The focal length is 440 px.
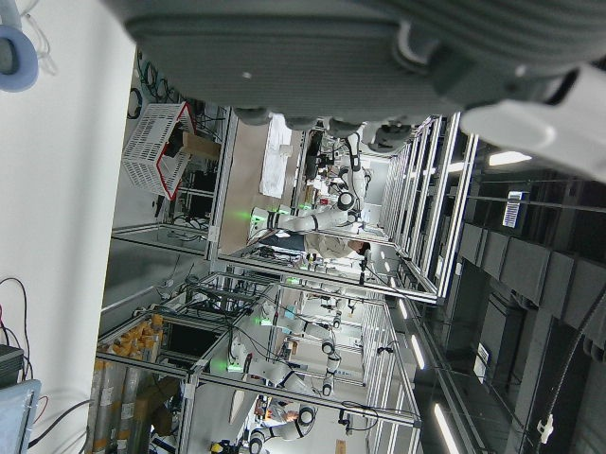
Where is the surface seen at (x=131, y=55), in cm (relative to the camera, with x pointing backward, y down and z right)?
(-101.7, -39.6, -40.3)

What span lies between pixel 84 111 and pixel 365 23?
100.6cm

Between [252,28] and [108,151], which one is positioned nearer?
[252,28]

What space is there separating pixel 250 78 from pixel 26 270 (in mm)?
983

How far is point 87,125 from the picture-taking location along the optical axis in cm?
95.3

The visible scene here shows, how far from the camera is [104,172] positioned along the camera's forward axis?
1009 mm

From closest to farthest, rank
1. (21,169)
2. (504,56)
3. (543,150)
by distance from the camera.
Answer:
(504,56)
(543,150)
(21,169)

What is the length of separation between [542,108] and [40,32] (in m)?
0.986

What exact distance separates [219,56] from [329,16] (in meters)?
0.028

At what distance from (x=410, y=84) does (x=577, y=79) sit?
0.109 feet

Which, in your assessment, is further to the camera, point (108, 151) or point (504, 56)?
point (108, 151)

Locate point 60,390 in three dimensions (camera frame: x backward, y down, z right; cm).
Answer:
(-99.9, 37.8, -55.9)

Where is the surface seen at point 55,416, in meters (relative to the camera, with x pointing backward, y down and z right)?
(-0.997, 0.439, -0.569)

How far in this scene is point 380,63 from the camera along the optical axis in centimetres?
9.3

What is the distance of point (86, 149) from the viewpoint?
96.0 cm

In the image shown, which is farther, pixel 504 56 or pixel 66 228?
pixel 66 228

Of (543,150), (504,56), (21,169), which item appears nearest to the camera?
(504,56)

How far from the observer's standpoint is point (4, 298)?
0.873 meters

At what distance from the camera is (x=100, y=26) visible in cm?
93.8

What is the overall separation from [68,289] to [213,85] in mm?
1023

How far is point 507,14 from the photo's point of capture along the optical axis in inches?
2.79

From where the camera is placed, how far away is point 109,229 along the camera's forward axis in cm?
104.7

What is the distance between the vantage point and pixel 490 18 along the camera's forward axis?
7.2cm
